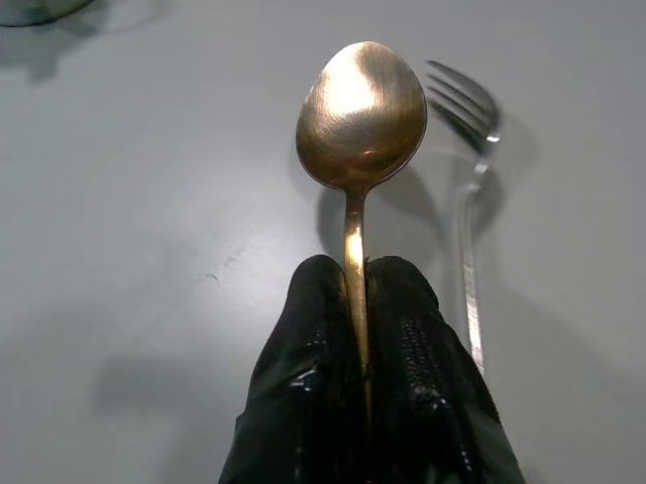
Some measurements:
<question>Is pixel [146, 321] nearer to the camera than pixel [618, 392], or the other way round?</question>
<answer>pixel [618, 392]</answer>
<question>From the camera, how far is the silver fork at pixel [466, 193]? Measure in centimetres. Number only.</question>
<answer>13.9</answer>
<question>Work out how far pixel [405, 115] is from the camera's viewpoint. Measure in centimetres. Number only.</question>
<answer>12.1</answer>
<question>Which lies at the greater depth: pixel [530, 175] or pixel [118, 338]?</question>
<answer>pixel [530, 175]</answer>
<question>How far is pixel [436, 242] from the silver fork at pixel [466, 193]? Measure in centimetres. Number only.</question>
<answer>2.3</answer>
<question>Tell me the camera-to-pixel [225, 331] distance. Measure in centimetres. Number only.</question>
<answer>12.1</answer>
